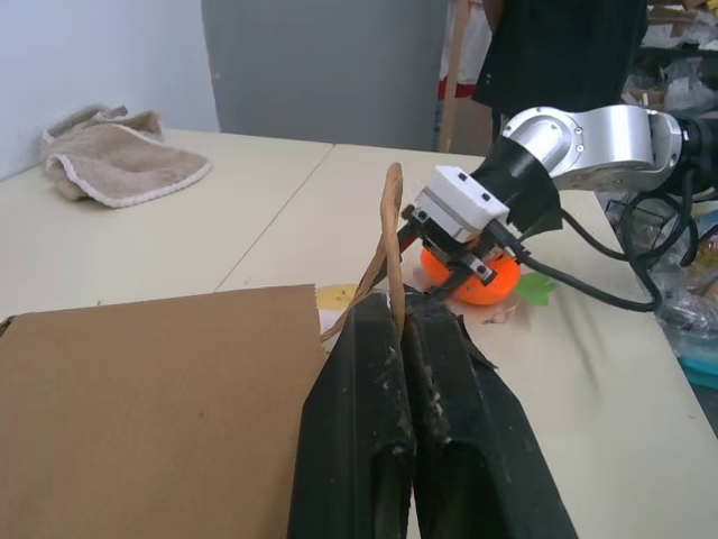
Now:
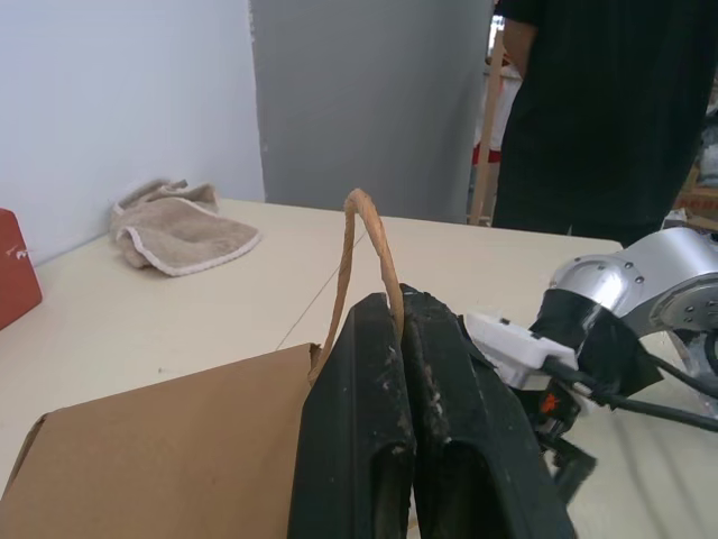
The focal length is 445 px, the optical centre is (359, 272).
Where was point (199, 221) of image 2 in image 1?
[141, 150]
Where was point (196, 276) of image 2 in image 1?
[140, 207]
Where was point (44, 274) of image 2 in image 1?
out of view
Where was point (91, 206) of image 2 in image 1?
[15, 133]
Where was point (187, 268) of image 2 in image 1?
[129, 199]
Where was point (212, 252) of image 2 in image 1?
[157, 181]
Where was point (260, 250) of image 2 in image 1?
[211, 180]
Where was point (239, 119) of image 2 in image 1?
[184, 40]
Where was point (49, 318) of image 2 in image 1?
out of view
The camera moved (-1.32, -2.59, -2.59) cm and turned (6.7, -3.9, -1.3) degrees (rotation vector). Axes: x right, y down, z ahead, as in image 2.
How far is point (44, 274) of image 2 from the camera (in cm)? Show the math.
Same point in image 1: out of view, so can't triangulate
Depth ≈ 57.2 cm
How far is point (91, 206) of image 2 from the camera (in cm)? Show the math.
Same point in image 1: (15, 133)
Lens distortion: too large to triangulate
Depth ≈ 64.5 cm
